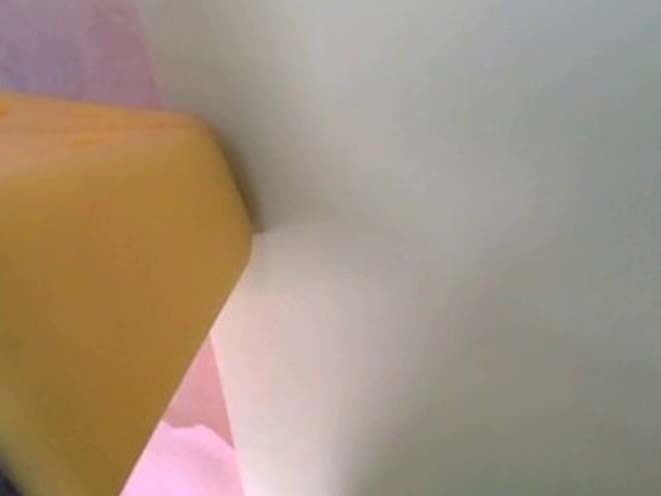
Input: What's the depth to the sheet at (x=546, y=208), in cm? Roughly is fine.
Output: ~6 centimeters
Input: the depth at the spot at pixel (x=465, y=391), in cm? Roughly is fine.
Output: ~7 centimeters
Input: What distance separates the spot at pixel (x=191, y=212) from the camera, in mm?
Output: ~74 millimeters
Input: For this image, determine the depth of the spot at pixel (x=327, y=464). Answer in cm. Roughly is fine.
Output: ~9 centimeters
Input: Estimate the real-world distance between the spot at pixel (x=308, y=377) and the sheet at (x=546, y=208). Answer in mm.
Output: ~39 millimeters
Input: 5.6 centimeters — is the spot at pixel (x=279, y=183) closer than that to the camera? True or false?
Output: False
